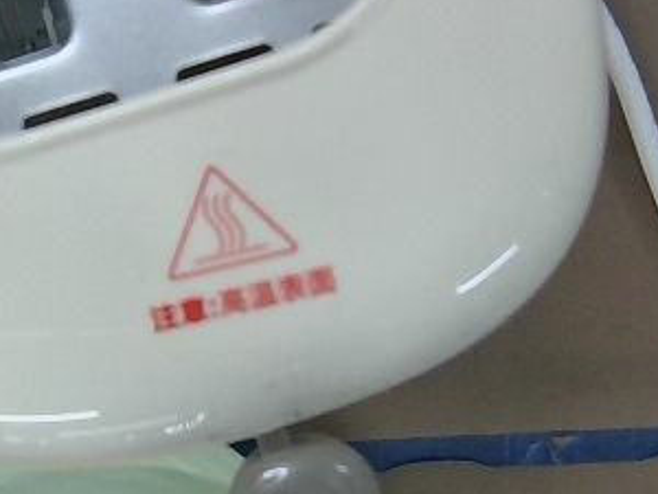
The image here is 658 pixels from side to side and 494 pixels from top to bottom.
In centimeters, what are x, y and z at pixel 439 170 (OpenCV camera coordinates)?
(1.4, -1.0, 13.5)

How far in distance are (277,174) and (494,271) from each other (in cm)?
3.2

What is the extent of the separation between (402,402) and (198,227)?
6.85 inches

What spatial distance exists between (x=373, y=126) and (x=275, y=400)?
0.129ft

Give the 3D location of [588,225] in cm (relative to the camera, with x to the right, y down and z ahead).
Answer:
(7.3, -0.6, 29.4)

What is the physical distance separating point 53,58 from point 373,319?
5.5cm

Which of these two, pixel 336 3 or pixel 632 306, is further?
pixel 632 306

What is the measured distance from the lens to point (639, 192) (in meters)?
0.294

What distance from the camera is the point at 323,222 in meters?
0.134

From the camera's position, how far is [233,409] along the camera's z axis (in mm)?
138

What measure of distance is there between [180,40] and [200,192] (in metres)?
0.020

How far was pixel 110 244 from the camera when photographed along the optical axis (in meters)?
0.134

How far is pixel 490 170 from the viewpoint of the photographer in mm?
136

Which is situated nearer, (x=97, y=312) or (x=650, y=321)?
(x=97, y=312)

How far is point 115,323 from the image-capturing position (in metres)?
0.135

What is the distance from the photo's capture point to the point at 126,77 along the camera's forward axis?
0.136 metres

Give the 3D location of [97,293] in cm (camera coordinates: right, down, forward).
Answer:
(-3.1, 0.6, 13.4)

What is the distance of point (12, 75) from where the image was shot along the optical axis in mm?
136

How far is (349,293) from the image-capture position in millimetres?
135

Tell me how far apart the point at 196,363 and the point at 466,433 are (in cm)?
17.7
